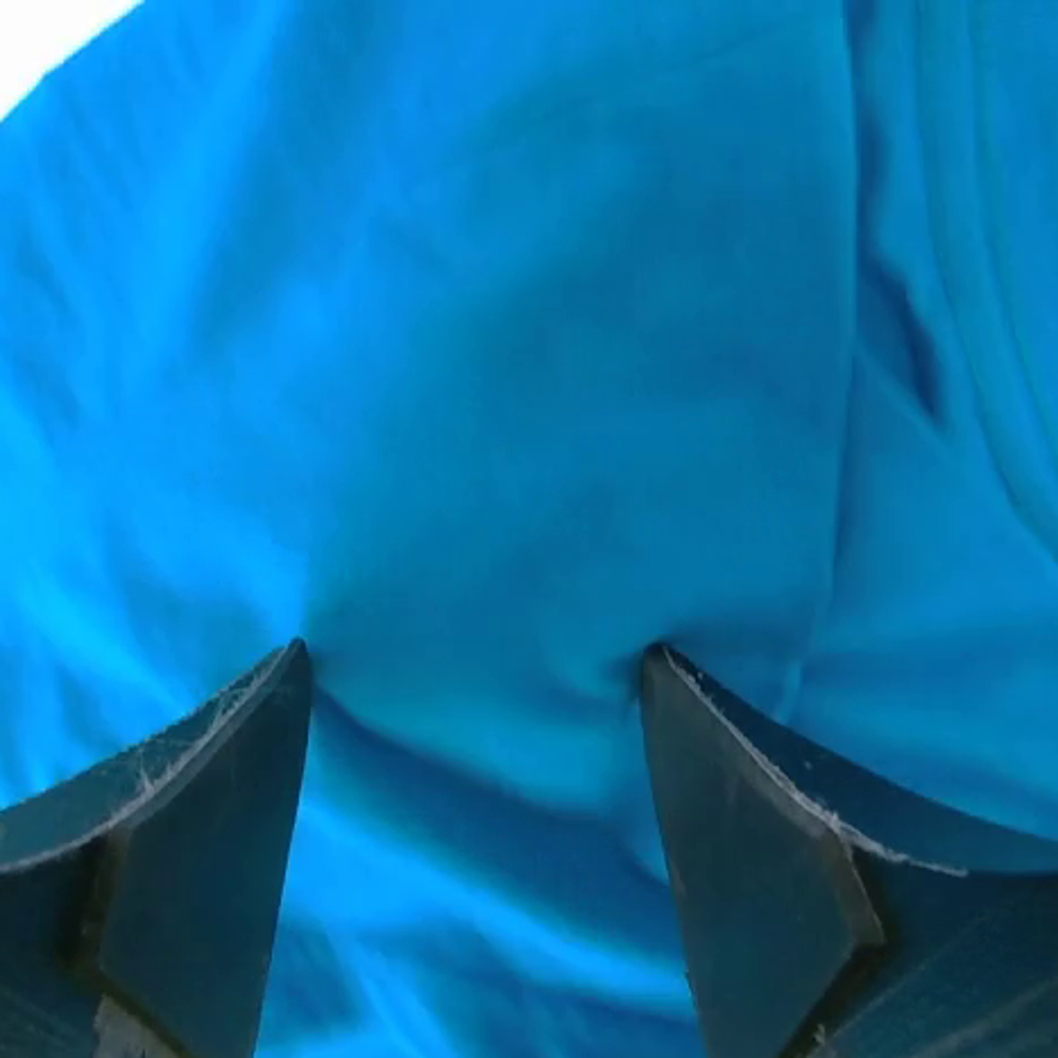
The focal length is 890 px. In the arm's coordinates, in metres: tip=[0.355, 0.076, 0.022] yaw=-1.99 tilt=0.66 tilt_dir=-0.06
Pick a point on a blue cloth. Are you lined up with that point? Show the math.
Blue cloth: pixel (485, 350)
Spot straight below the gripper: (482, 658)
Offset right in the picture ≈ 0.000 m
Offset up in the picture ≈ 0.051 m
Picture right, in the arm's axes = (cos(yaw), sin(yaw)) = (cos(-1.99), sin(-1.99)) = (-0.407, -0.913)
Picture up, in the arm's axes = (-sin(yaw), cos(yaw)) = (0.913, -0.407)
Move = offset right * picture right + offset up * picture up = 0.000 * (-0.407, -0.913) + 0.051 * (0.913, -0.407) = (0.047, -0.021) m
Target = tip + move = (0.355, 0.076) + (0.047, -0.021) = (0.402, 0.055) m
Distance to move = sqrt(0.047^2 + (-0.021)^2) = 0.051 m
Lined up (within 0.02 m)? 0.051 >= 0.02, so no
